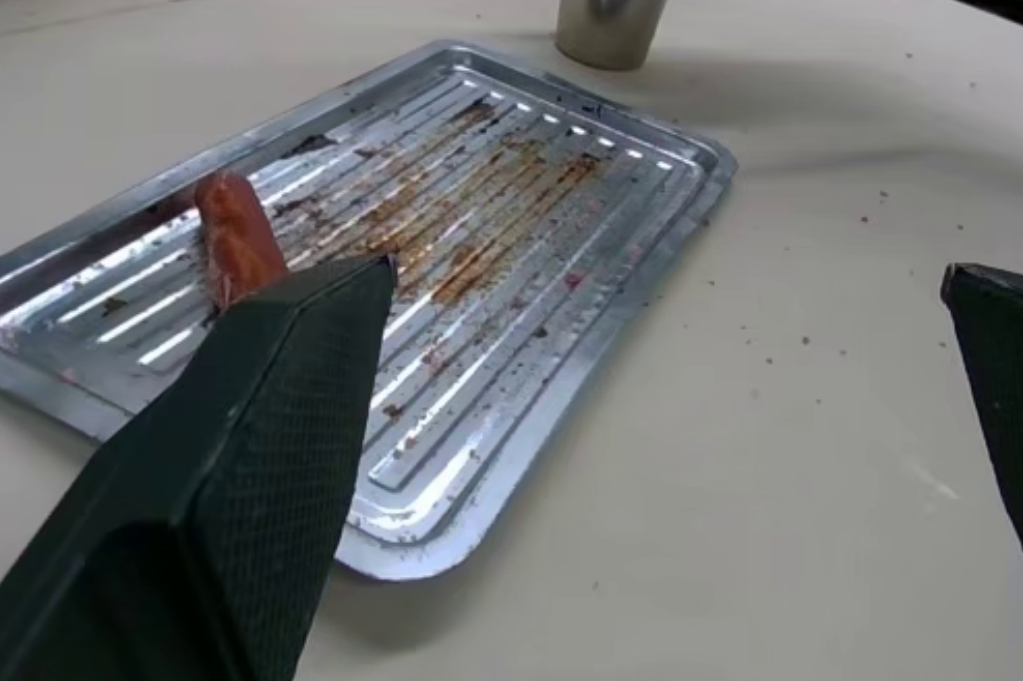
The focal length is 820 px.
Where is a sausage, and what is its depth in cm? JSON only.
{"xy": [239, 234], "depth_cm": 21.7}
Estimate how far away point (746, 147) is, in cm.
37.3
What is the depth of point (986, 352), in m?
0.09
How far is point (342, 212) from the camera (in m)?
0.25
